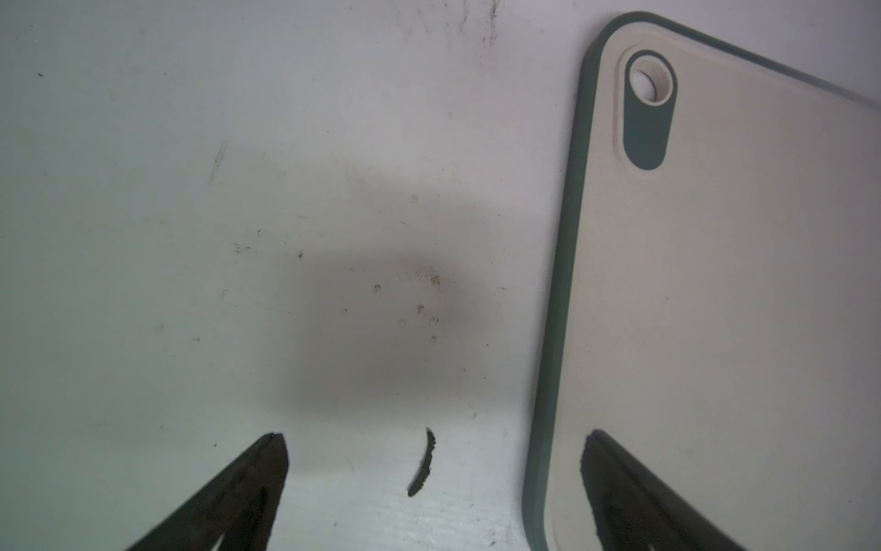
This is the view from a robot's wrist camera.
> To center the small dark scrap near <417, 483> on the gripper's axis, what sideways and vertical motion is required (cm)?
Left: 0.8 cm, then down: 4.9 cm
> How much does the wrist need to advance for the fingertips to be even with the small dark scrap near <417, 483> (cm)?
Roughly 1.8 cm
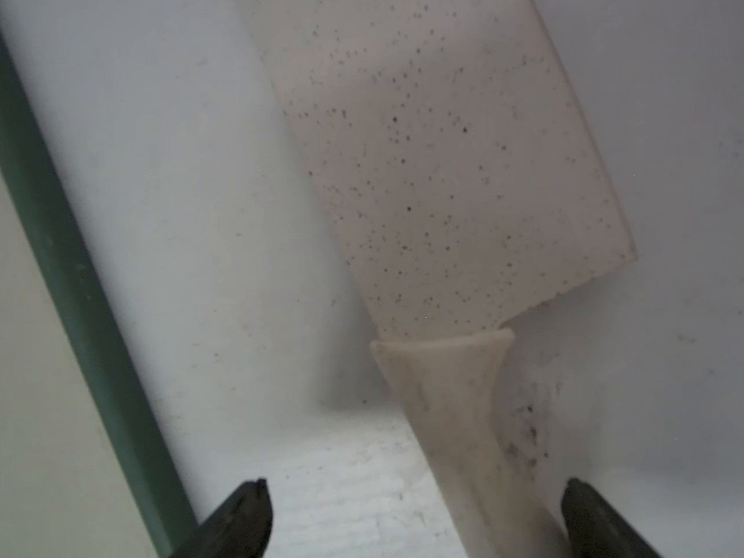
> To center the white speckled knife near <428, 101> on the gripper's axis, what sideways and vertical motion is required (cm)?
Right: 0.6 cm, then up: 8.2 cm
> How much does the wrist need to advance for the fingertips to be even with the white speckled knife (cm)?
Roughly 4.7 cm
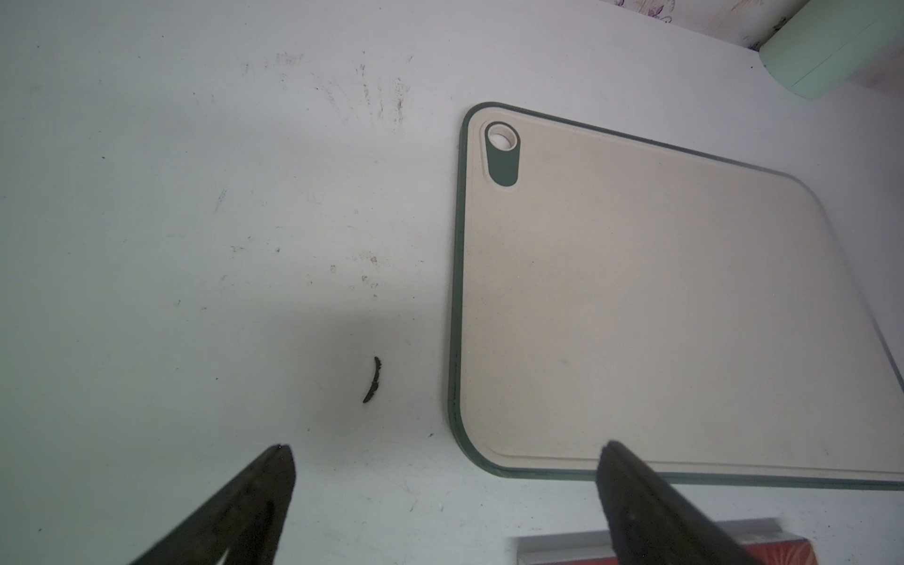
> How much does the wrist need to advance for the fingertips to be even with the cutting board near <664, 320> (cm)?
Roughly 14.5 cm
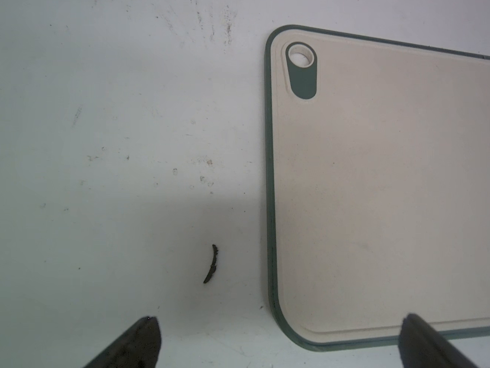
> How much does the wrist need to advance for the fingertips to be even with the small dark scrap (cm)?
Roughly 7.5 cm
